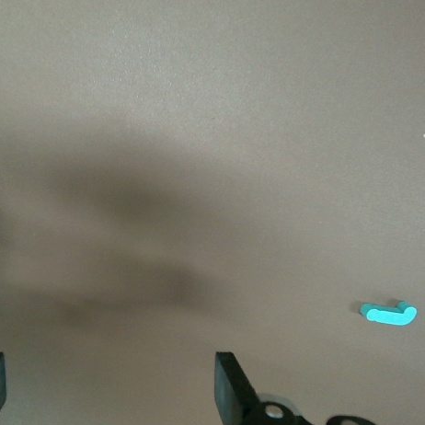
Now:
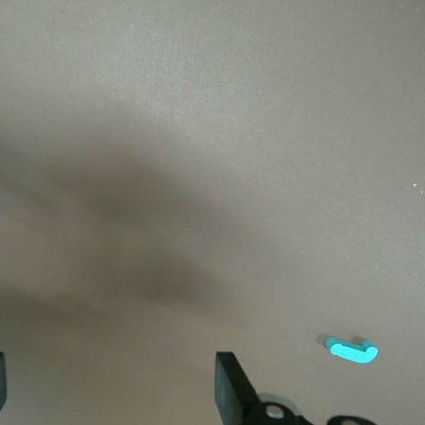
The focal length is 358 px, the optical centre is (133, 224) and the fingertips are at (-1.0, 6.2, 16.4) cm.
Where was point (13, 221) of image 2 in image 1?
[32, 238]
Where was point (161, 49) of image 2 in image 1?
[145, 48]
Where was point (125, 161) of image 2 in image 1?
[128, 162]
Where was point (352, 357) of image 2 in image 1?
[390, 320]
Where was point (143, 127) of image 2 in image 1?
[141, 126]
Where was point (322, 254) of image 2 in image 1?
[341, 221]
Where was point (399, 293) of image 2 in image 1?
out of view
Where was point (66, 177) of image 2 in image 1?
[74, 187]
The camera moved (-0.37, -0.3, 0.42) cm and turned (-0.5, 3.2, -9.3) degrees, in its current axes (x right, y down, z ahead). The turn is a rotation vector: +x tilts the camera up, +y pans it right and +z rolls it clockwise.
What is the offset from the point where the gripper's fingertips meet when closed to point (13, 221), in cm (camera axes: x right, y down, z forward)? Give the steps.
In image 1: (32, 238)
Lens distortion: small
Corrected for the turn = (32, 238) rotated by (0.5, -3.2, 9.3) degrees = (9, 217)
Disparity in x = 9 - 13 = -4 px, too small to triangulate
Depth by eye ≈ 22.5 cm
Right of the camera = (x - centre x) · depth / focal length = (13 - 133) · 22.5 / 358 = -7.5 cm
Down from the camera = (y - centre y) · depth / focal length = (221 - 224) · 22.5 / 358 = -0.2 cm
From the fingertips = (right, down, depth) - fingertips = (-7.5, -0.2, 22.5) - (-1.0, 6.2, 16.4) = (-6.5, -6.4, 6.1) cm
Is that point where the fingertips would close? no
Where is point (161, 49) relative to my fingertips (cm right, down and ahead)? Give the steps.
In image 1: (145, 48)
Lens distortion: small
Corrected for the turn = (145, 48) rotated by (0.5, -3.2, 9.3) degrees = (154, 47)
Disparity in x = 154 - 161 = -7 px, too small to triangulate
Depth by eye ≈ 19.6 cm
Right of the camera = (x - centre x) · depth / focal length = (161 - 133) · 19.6 / 358 = 1.5 cm
Down from the camera = (y - centre y) · depth / focal length = (49 - 224) · 19.6 / 358 = -9.6 cm
From the fingertips = (right, down, depth) - fingertips = (1.5, -9.6, 19.6) - (-1.0, 6.2, 16.4) = (2.5, -15.8, 3.2) cm
Is that point where the fingertips would close? no
